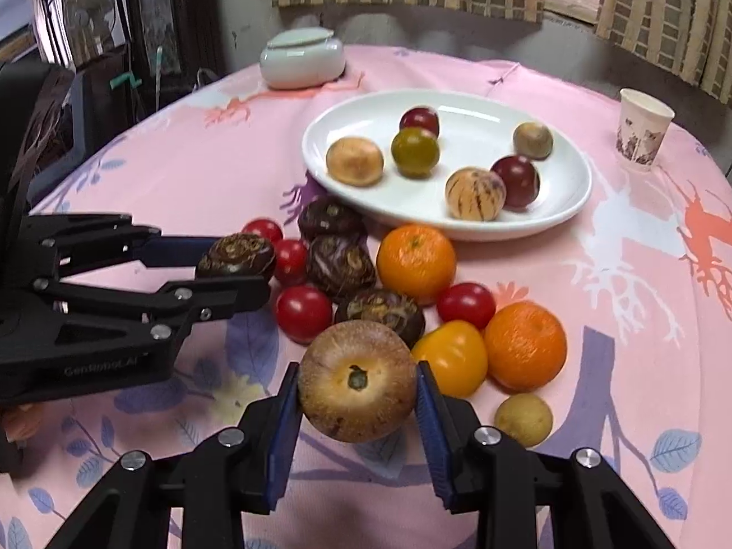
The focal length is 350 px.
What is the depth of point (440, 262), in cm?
18.2
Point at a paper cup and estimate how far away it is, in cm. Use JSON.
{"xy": [631, 137], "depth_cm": 27.5}
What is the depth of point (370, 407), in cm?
10.1
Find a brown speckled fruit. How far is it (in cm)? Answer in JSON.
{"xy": [476, 192], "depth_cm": 20.7}
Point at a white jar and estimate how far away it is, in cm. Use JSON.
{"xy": [307, 56], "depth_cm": 42.6}
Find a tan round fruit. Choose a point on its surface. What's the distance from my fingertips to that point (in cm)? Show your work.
Where the fingertips would meet: pixel (364, 379), depth ≈ 12.9 cm
Tan round fruit: pixel (357, 369), depth ≈ 10.5 cm
Ahead = object depth - fingertip depth = 10.5 - 12.9 = -2.4 cm
Right of the fingertips ≈ -0.2 cm
Down from the fingertips ≈ -1.0 cm
Straight-line distance = √(ahead² + right² + down²) = √((-2.4)² + (-0.2)² + (-1.0)²) = 2.6 cm
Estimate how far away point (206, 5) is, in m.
0.996
